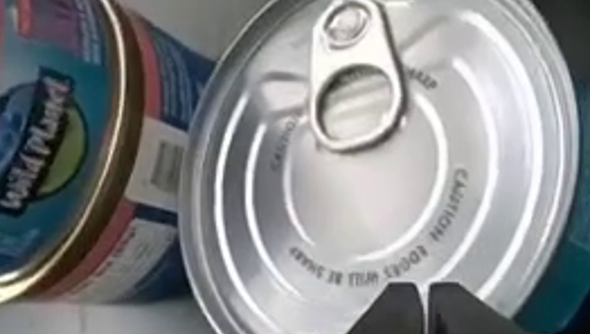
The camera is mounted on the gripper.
Is the point at (x=176, y=278) nearer to the camera than the teal label located at (x=586, y=220), or the other way round?
the teal label located at (x=586, y=220)

Depth of the point at (x=37, y=32) from the viewer, in cm?
15.3cm

How far from the camera would you say the point at (x=287, y=330) is, in cm?
13.2cm

From this vantage point, how far off is the point at (x=293, y=161), in cm?
14.4cm

